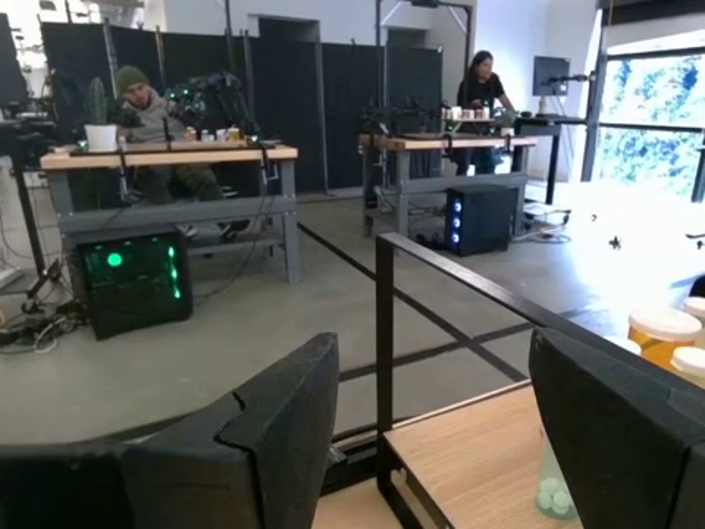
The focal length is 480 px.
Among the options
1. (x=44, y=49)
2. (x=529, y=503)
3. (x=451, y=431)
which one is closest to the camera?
(x=529, y=503)

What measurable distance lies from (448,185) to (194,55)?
2.128 m

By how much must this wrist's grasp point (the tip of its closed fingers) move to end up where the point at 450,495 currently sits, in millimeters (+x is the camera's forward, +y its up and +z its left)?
(150, -108, -36)

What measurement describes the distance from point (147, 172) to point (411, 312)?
1.587 metres

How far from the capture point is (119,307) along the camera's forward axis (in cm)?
237.6

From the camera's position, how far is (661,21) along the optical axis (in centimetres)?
384.5

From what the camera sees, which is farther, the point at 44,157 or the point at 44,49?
the point at 44,49

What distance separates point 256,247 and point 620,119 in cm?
347.1

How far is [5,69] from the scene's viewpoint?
2.178 m

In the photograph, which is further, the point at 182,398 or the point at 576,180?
the point at 576,180

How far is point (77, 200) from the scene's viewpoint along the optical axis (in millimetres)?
2493

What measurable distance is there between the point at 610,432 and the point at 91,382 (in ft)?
7.309

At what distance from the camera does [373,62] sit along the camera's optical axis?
3.964m

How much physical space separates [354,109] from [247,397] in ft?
13.677

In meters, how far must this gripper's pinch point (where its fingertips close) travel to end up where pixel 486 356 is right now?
2.043

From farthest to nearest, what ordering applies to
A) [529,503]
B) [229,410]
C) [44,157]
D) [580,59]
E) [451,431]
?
[580,59] → [44,157] → [451,431] → [529,503] → [229,410]

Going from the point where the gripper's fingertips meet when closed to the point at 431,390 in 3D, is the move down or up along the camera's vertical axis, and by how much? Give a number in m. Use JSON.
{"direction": "down", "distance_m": 0.468}

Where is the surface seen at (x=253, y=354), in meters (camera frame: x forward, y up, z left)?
(2.141, -0.400, 0.434)

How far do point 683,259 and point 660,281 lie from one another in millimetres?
560

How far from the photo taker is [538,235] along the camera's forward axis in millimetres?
3562

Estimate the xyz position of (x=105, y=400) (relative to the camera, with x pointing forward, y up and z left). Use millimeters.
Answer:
(1855, -514, 930)

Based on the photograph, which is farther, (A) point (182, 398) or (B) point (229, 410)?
(A) point (182, 398)

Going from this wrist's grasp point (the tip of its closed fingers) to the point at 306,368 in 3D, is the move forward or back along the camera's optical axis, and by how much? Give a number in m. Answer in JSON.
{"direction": "back", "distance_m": 0.023}

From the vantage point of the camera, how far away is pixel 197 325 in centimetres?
244.4

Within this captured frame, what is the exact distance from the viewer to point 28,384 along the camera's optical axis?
1970mm

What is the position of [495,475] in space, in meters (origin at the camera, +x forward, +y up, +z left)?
(0.268, -0.122, -0.083)

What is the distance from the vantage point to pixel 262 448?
0.062 meters
